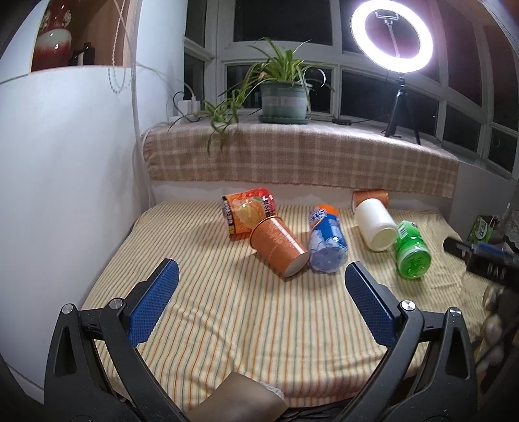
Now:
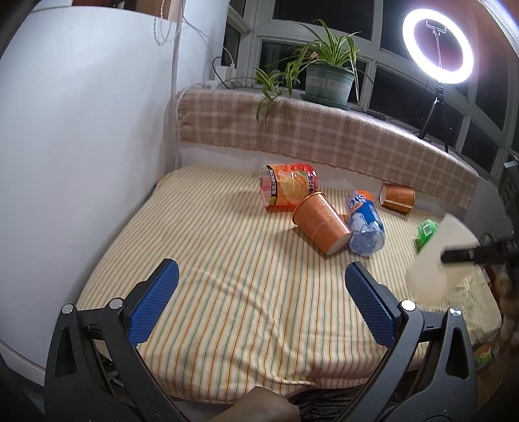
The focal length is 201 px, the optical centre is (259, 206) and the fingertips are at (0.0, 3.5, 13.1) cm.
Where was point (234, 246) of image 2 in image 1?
[196, 277]
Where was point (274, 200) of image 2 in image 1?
[233, 228]
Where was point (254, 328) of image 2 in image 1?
[211, 351]
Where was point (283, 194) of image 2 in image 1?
[240, 222]
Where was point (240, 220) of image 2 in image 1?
[204, 252]
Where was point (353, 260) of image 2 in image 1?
[317, 278]
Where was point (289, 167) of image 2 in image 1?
[244, 195]
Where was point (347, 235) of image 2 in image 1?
[303, 255]
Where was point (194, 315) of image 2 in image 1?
[160, 340]
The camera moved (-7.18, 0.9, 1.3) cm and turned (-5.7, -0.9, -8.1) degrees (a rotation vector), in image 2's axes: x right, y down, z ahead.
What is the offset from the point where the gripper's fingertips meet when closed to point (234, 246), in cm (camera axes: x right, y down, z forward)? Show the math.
Same point in image 1: (196, 277)
Lens distortion: too large to triangulate
Estimated depth ≈ 29.3 cm
Right of the camera ≈ -3.9 cm
Down from the camera ≈ 6.0 cm
Offset = (right, down, depth) - fingertips = (-3.9, 6.0, 29.3) - (0.0, 3.5, 13.1) = (-3.9, 2.5, 16.2) cm
Between the fingers? no
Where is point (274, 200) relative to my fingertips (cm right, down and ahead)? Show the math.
Same point in image 1: (233, 228)
Lens distortion: small
Without the rotation = (233, 228) rotated by (5.7, 0.9, 8.1) degrees = (235, 204)
Shift in x = 235 - 274 = -39 px
Pixels from centre = 235 - 259 = -24 px
Depth = (focal length · move right - pixels from centre · move ahead) / shift = (201 · (-7.18) - (-24) · 1.3) / (-39) = (-1443.18 - (-31.2)) / (-39) = -1411.98 / (-39) = 36.2 cm
Right of the camera = (x - centre x) · depth / focal length = (274 - 259) · 36.2 / 201 = 2.7 cm
Down from the camera = (y - centre y) · depth / focal length = (200 - 206) · 36.2 / 201 = -1.1 cm
Offset = (right, down, depth) - fingertips = (2.7, -1.1, 36.2) - (0.0, 3.5, 13.1) = (2.7, -4.6, 23.1) cm
Between the fingers? no
